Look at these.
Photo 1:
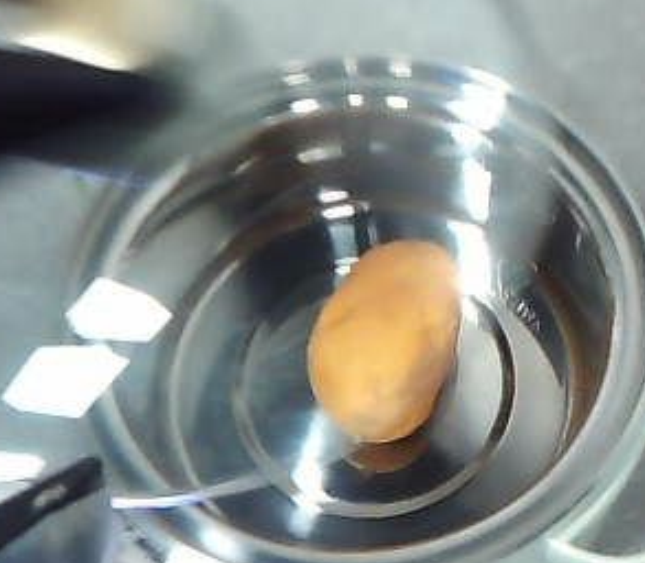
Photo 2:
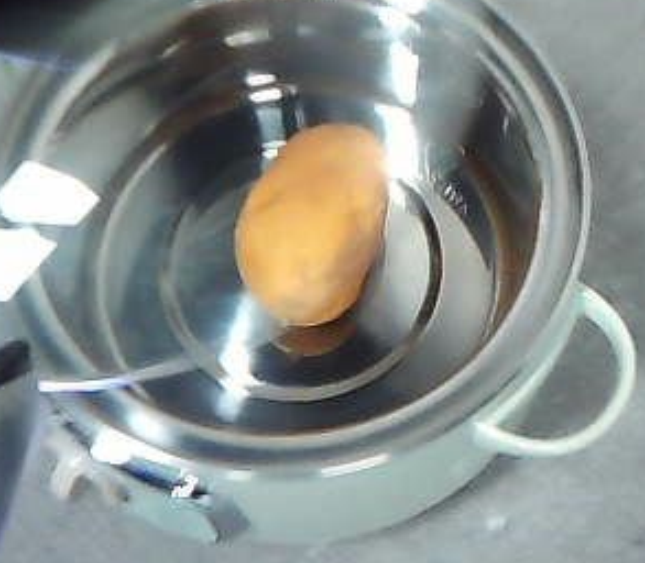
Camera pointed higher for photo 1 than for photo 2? yes
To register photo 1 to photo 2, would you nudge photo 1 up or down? up
